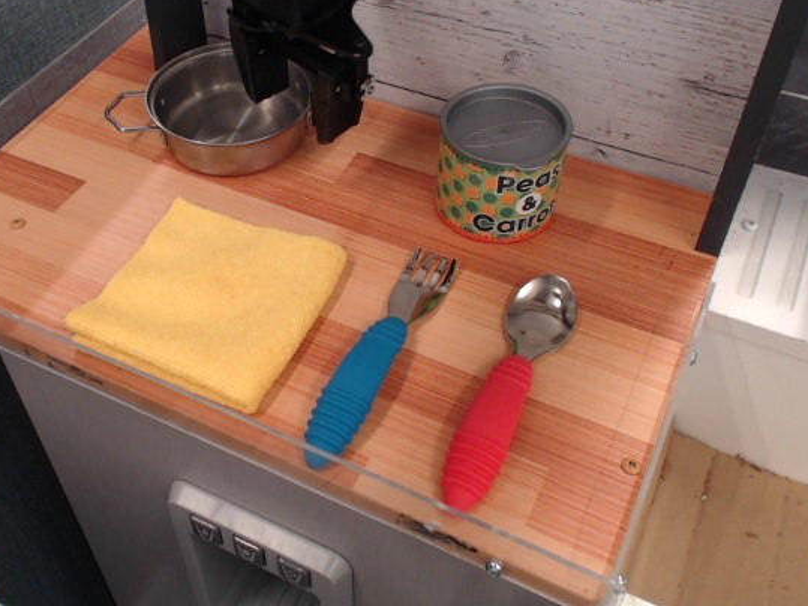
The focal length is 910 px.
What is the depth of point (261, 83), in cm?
51.3
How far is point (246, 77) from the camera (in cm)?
50.7
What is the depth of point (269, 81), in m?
0.517
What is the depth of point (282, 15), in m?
0.452
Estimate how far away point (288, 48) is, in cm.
47.7
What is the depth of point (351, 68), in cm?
45.6
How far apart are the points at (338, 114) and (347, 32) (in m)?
0.050
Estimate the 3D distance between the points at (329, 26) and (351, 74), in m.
0.026
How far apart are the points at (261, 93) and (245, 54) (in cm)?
3.1
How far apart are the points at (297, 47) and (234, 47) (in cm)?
4.3
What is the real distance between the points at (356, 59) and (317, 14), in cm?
3.3
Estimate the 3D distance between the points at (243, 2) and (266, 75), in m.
0.043
